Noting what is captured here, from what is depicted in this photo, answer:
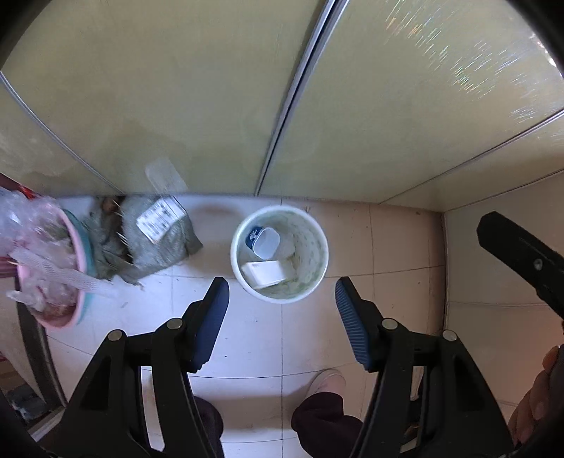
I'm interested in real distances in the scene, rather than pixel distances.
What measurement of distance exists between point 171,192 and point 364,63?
0.465 metres

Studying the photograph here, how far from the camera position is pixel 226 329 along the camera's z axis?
485 mm

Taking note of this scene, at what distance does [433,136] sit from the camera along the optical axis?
0.761ft

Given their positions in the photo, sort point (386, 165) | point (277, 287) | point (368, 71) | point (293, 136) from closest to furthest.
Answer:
1. point (368, 71)
2. point (293, 136)
3. point (386, 165)
4. point (277, 287)

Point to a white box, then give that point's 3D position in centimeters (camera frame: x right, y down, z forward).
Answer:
(264,273), at (-3.2, 9.1, 40.9)

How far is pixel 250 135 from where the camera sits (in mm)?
263

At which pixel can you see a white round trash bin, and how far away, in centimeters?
[311, 258], 43.6 centimeters

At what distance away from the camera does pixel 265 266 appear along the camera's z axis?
0.421m

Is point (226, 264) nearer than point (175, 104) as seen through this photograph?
No

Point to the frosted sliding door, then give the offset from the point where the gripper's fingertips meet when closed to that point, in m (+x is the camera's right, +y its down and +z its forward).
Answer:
(197, 105), offset (-0.090, -0.164, 0.063)

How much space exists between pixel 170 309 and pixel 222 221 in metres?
0.264

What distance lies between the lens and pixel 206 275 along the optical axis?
0.498m

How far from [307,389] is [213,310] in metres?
0.621

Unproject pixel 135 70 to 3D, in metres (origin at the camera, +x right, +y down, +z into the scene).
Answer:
(-0.132, -0.141, 0.123)

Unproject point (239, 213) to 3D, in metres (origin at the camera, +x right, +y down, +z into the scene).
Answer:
(-0.106, -0.032, 0.538)

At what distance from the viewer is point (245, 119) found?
229 mm

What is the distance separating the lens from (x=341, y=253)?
0.576 meters

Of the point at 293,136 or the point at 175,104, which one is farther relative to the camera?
the point at 293,136

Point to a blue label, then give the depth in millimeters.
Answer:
(253, 236), 442 millimeters

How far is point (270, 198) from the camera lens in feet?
1.820

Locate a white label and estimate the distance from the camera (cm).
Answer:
(160, 218), 44.9 cm

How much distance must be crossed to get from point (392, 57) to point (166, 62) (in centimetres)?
19.3
